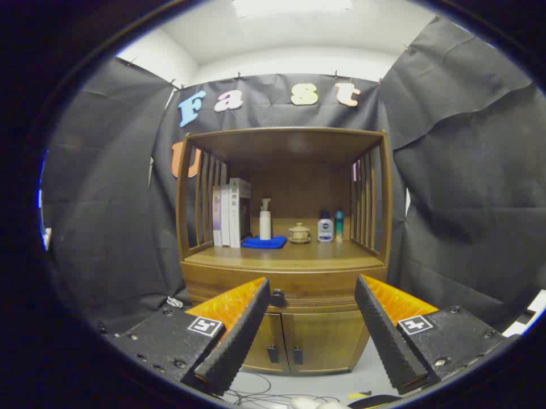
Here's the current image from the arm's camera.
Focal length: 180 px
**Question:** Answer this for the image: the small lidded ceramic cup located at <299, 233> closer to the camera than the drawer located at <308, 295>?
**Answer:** nope

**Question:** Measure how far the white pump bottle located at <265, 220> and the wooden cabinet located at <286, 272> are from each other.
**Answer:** approx. 13.8 inches

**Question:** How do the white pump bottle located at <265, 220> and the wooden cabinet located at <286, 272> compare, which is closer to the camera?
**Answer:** the wooden cabinet

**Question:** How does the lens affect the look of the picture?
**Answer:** The wide fisheye lens bends the scene and leaves dark, rounded edges around it.

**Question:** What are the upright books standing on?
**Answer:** The books are standing on the wooden cabinet's open shelf.

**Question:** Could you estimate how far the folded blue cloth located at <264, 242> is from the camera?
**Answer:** approx. 24.7 inches

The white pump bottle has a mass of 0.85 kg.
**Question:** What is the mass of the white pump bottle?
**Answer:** The white pump bottle has a mass of 0.85 kg.

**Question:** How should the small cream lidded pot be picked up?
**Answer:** Gently, keeping it upright

